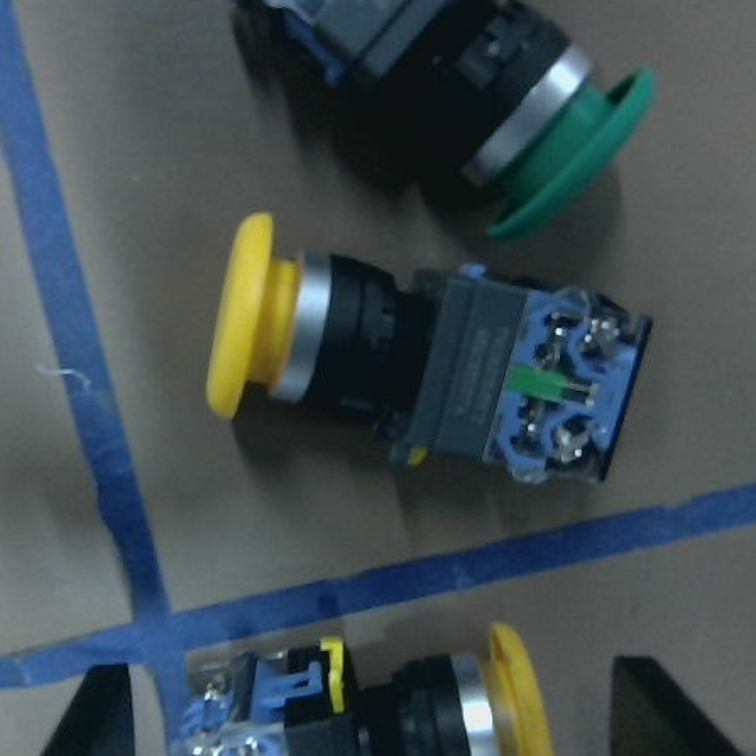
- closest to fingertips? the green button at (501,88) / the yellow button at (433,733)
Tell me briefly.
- The closer one is the yellow button.
